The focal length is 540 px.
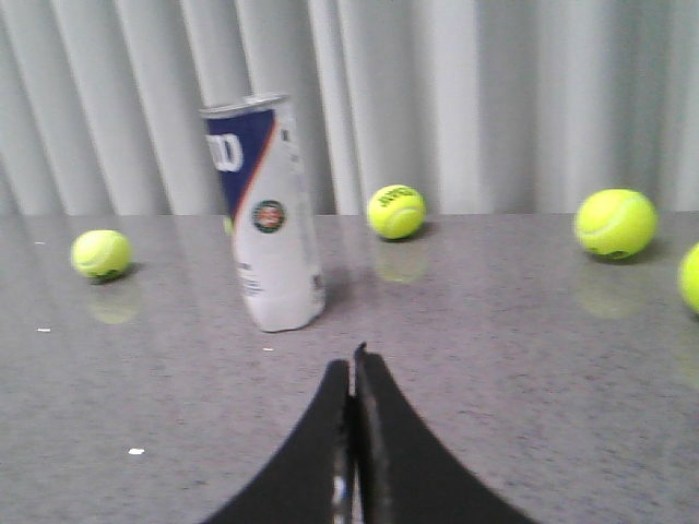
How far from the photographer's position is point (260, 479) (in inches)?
2.81

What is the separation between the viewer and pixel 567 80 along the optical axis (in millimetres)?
615

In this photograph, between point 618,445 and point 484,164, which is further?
point 484,164

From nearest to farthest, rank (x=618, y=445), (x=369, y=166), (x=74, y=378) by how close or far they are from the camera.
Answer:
(x=618, y=445) → (x=74, y=378) → (x=369, y=166)

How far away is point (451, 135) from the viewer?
684 mm

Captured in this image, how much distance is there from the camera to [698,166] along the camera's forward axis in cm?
57.8

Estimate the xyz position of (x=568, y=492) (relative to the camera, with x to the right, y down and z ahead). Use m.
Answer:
(0.116, 0.127, 0.282)

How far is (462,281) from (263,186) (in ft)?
0.726

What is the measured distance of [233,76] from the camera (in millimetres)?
786

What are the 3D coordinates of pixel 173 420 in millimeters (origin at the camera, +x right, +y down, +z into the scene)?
(-127, 126, 399)

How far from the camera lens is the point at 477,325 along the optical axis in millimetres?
447

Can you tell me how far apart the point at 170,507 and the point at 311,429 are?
28.4 cm

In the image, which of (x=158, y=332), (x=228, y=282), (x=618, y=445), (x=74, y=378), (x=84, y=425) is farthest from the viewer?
(x=228, y=282)

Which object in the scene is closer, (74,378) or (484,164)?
(74,378)

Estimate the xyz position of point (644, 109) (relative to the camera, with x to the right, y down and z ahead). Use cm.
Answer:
(33.2, -15.5, 60.2)

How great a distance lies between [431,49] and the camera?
25.79 inches

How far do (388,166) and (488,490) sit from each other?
2.273 ft

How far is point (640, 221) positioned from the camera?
487 millimetres

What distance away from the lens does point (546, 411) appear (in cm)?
34.1

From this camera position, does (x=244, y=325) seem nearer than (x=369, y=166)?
Yes

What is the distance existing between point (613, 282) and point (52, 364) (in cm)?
52.0

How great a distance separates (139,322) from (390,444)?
54.0 cm

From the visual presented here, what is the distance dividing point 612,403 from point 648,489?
69 mm
